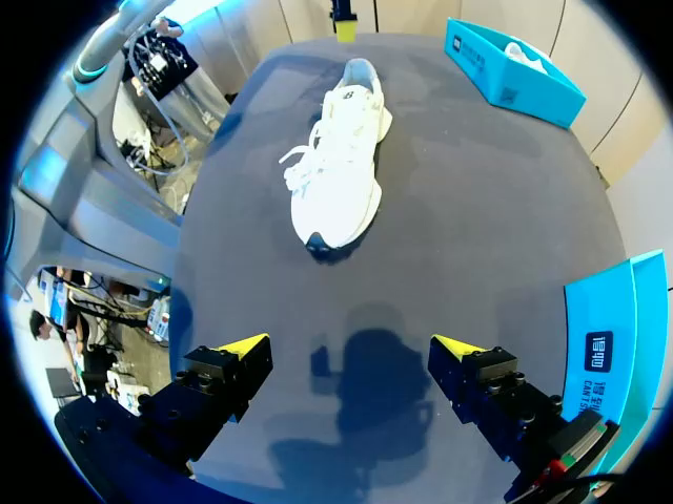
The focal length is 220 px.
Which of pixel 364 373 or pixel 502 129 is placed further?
pixel 502 129

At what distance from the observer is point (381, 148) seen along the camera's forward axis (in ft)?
1.037

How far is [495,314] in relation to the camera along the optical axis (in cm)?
22.9

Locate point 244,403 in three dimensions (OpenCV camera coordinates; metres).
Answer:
(-0.044, 0.061, 0.069)

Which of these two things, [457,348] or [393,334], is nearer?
[457,348]

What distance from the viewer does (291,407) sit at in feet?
0.732

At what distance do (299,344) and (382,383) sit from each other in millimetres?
109

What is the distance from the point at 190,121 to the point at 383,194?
5.726ft

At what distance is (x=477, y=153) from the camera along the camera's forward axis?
0.298m

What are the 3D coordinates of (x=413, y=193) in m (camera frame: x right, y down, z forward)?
(0.086, -0.089, 0.287)

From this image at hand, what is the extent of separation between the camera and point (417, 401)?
0.211 meters

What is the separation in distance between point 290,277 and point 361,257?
9.2cm

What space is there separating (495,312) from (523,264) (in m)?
0.084

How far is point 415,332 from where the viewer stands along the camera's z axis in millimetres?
237

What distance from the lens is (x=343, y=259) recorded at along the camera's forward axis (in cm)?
27.1

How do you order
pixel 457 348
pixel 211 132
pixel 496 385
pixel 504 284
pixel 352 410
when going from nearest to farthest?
pixel 496 385, pixel 457 348, pixel 352 410, pixel 504 284, pixel 211 132

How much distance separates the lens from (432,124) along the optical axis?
324 mm

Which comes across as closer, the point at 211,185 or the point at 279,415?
the point at 279,415

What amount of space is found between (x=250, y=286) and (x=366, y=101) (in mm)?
297

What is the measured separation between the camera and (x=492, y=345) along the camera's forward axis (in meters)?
0.218

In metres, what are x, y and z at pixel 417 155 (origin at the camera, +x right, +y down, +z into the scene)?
(0.103, -0.158, 0.305)

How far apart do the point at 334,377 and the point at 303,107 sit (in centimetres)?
48.0

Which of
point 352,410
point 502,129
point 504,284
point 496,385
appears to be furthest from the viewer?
point 502,129
